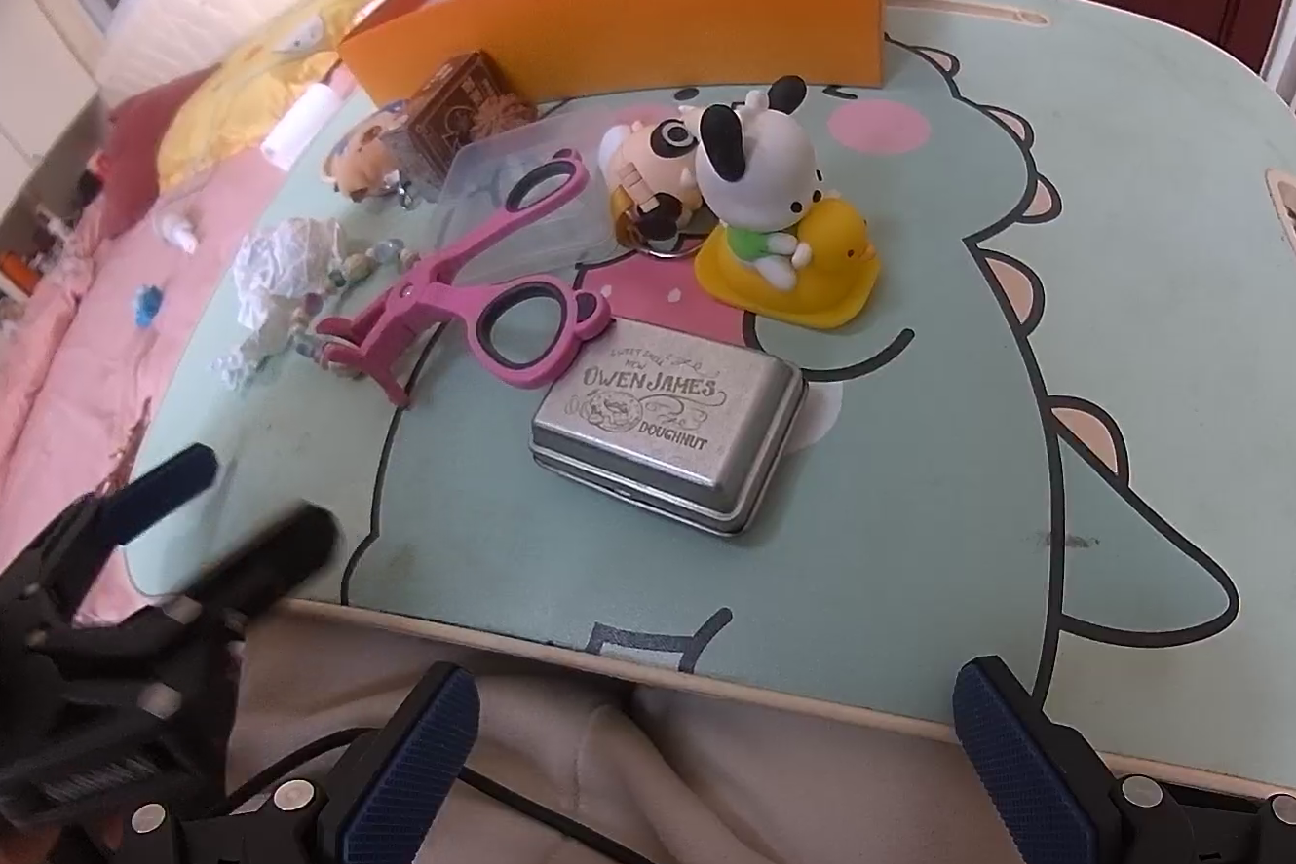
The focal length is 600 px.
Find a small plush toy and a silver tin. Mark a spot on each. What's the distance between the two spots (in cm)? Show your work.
Small plush toy: at (755, 166), depth: about 11.0 cm
Silver tin: at (668, 421), depth: about 12.2 cm
Gap in the image plane: about 5.6 cm
Depth gap = 12.2 - 11.0 = 1.2 cm
Total distance = sqrt(gap in the image plane^2 + depth gap^2) = sqrt(5.6^2 + 1.2^2) = 5.7 cm
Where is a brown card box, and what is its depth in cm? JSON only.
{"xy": [463, 104], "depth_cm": 18.6}
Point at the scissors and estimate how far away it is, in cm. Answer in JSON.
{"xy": [420, 298], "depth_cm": 14.7}
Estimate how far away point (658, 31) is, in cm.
17.2
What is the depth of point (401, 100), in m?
0.203
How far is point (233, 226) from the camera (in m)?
0.463
